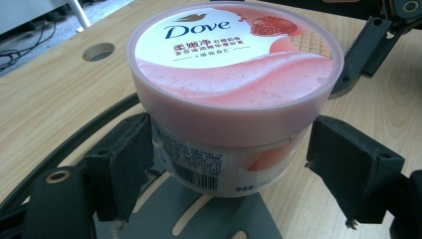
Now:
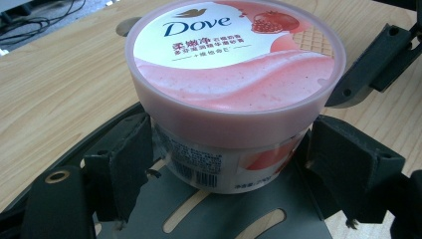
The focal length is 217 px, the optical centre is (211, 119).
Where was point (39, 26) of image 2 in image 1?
[9, 58]
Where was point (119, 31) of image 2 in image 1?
[86, 57]
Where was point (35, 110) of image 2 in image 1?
[14, 133]
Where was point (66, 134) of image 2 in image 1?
[45, 150]
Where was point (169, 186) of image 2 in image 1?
hidden
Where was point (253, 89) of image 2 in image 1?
moved
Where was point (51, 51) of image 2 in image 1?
[24, 81]
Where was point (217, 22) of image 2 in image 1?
moved
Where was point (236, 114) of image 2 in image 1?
moved
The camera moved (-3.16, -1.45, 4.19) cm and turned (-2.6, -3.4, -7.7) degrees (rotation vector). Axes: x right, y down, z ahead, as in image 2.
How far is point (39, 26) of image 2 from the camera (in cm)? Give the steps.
Match in image 1: (9, 58)
Lens distortion: small
With the camera's turn undone = (9, 58) rotated by (2.6, 3.4, 7.7) degrees = (39, 26)
Disparity in x = 39 - 39 = 0 px, too small to triangulate
Depth ≈ 144.4 cm
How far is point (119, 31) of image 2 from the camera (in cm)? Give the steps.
Match in image 1: (86, 57)
Lens distortion: small
With the camera's turn undone = (86, 57) rotated by (2.6, 3.4, 7.7) degrees = (111, 33)
Disparity in x = 111 - 119 = -8 px, too small to triangulate
Depth ≈ 29.2 cm
